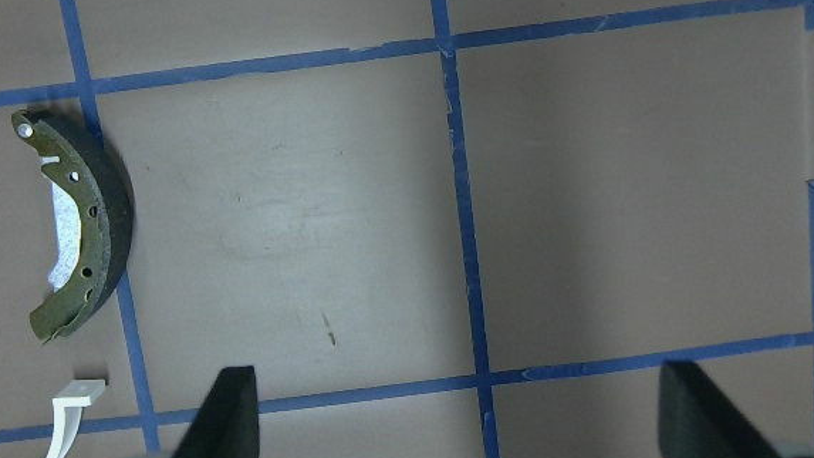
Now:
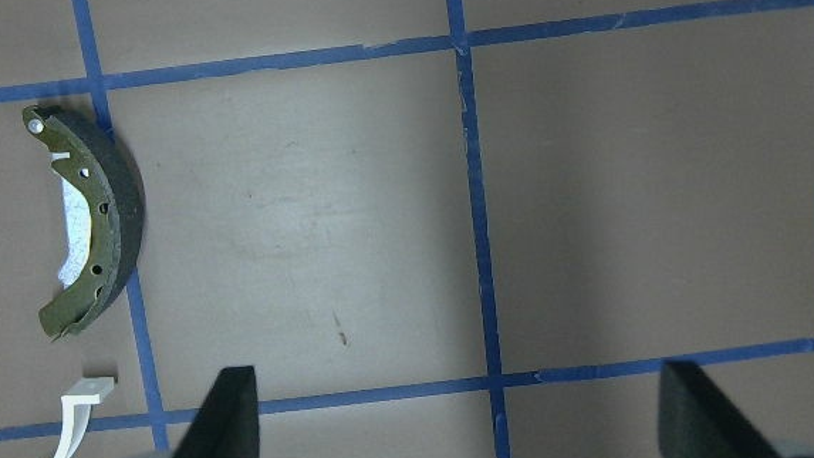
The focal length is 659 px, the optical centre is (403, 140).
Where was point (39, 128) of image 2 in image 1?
[28, 132]
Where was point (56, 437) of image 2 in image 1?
[46, 439]
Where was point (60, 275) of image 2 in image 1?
[50, 278]
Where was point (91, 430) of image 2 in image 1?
[82, 432]
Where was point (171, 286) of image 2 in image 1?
[161, 288]
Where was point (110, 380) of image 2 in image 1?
[100, 382]
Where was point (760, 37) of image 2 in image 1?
[740, 38]
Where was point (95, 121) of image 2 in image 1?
[84, 125]
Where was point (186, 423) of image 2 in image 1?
[179, 423]
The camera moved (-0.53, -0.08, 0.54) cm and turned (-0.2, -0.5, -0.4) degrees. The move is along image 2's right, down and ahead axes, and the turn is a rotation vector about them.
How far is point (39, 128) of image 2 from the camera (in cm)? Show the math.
In image 1: (28, 132)
Lens distortion: small
Corrected for the turn = (28, 132) rotated by (0.2, 0.5, 0.4) degrees = (36, 127)
Disparity in x = 36 - 39 = -3 px, too small to triangulate
Depth by eye ≈ 41.7 cm
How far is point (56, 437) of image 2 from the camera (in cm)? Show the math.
In image 1: (46, 439)
Lens distortion: small
Corrected for the turn = (46, 439) rotated by (0.2, 0.5, 0.4) degrees = (52, 432)
Disparity in y = 432 - 437 = -5 px, too small to triangulate
Depth by eye ≈ 47.0 cm
